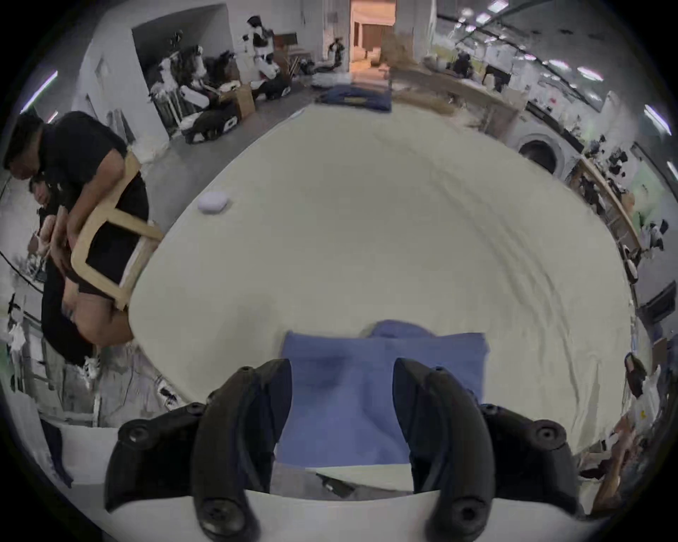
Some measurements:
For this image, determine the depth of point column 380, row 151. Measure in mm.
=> Close to 429 mm.
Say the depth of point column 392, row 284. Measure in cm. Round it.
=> About 28 cm.
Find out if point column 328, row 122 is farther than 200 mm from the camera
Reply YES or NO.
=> YES.
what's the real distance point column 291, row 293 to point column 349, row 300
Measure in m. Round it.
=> Somewhere around 0.08 m.
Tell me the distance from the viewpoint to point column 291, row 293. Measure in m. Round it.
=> It's 0.27 m away.
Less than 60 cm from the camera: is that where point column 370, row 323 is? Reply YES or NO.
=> YES.
